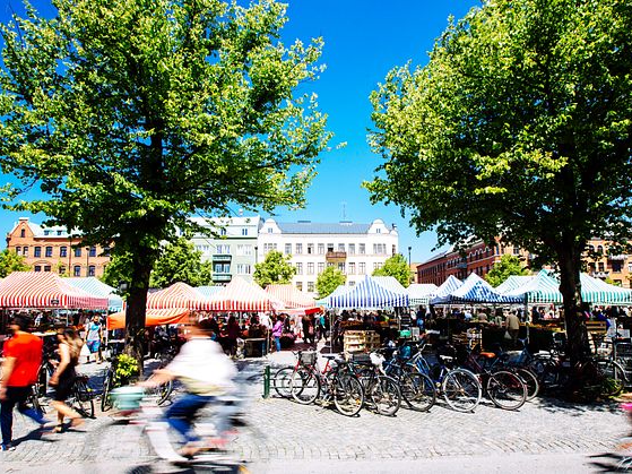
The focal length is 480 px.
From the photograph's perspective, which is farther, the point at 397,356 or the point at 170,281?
the point at 170,281

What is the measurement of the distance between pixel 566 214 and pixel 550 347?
10830 mm

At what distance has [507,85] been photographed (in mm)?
10421

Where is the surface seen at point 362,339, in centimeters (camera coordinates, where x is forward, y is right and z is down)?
(1645, 160, 352)

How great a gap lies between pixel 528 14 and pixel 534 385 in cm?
806

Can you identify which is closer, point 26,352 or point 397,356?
point 26,352

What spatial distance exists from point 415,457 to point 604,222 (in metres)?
7.09

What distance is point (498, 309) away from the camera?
42.0 meters

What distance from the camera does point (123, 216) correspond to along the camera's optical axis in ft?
32.2

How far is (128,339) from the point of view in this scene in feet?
38.1

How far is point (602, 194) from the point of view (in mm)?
10345

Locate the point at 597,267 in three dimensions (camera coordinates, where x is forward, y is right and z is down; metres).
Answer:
(77.24, 46.47, 5.05)

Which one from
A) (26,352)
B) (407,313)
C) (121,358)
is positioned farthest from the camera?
(407,313)

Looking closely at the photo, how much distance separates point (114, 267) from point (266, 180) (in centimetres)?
394

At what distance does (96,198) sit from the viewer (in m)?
9.86

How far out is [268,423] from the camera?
8.93 metres

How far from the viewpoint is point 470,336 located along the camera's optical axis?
54.6 feet

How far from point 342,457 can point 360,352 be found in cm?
891

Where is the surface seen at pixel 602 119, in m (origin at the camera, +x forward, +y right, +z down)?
(9.66, 5.91, -2.43)

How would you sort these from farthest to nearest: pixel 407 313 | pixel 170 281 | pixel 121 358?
1. pixel 170 281
2. pixel 407 313
3. pixel 121 358

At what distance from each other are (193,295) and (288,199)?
11.2 meters

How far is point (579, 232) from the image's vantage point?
33.5 feet

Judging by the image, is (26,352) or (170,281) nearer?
(26,352)
